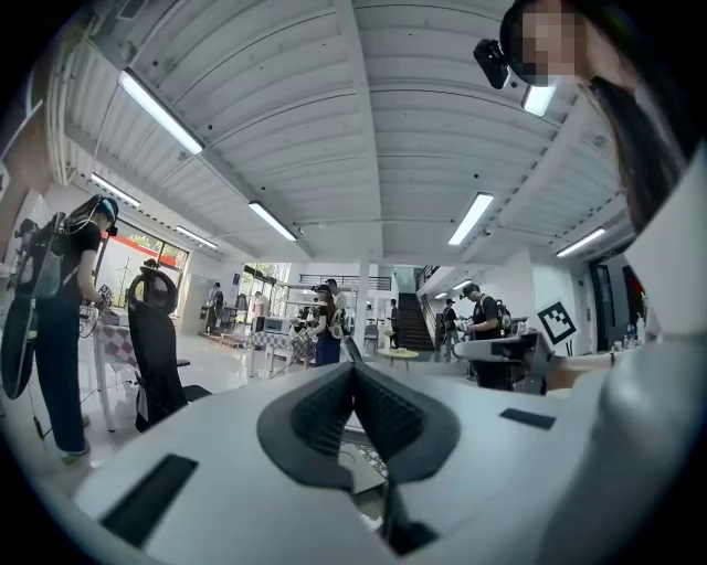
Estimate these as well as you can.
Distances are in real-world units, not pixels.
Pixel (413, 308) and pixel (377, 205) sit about 3.2 meters from each other.
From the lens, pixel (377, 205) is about 2.2 meters away.
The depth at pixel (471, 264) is 3.7 meters.
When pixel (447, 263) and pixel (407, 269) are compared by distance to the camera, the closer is pixel (447, 263).
